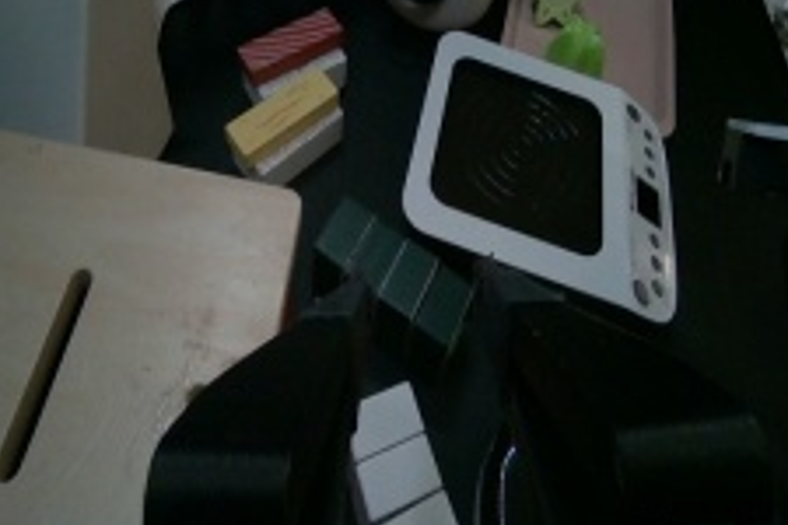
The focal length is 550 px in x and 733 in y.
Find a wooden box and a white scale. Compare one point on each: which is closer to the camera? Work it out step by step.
Wooden box: pixel (89, 281), depth ≈ 22.1 cm
White scale: pixel (558, 176), depth ≈ 38.7 cm
Compare the depths: 22.1 < 38.7
Closer: wooden box
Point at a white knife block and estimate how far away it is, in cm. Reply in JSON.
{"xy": [50, 15], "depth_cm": 29.2}
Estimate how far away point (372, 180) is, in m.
0.406
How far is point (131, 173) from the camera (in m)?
0.242
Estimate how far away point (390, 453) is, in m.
0.271
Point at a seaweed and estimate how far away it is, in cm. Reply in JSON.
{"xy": [394, 281], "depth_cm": 32.6}
